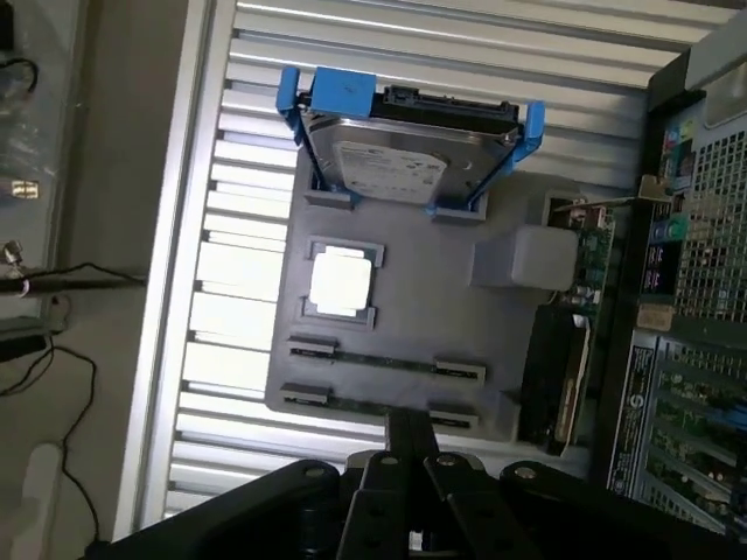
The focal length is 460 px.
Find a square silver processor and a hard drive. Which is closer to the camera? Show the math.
Square silver processor: pixel (341, 281), depth ≈ 33.8 cm
Hard drive: pixel (403, 163), depth ≈ 25.1 cm
Compare the depths: 25.1 < 33.8
Answer: hard drive
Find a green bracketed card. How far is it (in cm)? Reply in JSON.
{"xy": [559, 373], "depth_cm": 28.4}
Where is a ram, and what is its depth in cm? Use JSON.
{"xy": [385, 365], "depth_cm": 35.0}
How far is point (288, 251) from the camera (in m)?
0.353
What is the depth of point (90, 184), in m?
1.219
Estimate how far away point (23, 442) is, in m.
1.268
